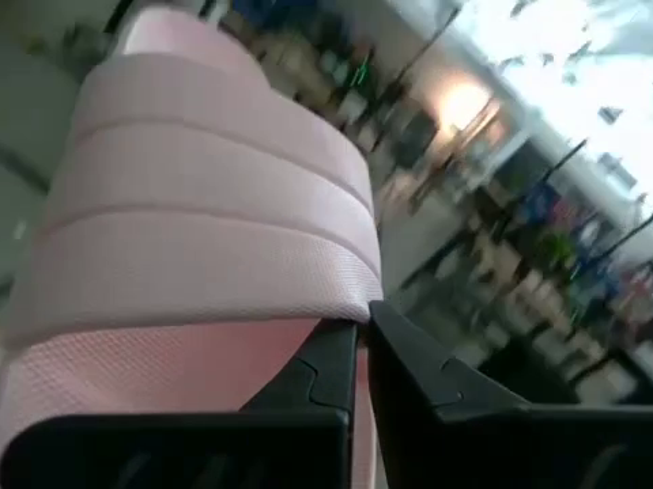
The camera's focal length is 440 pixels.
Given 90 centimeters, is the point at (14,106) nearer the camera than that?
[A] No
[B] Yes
A
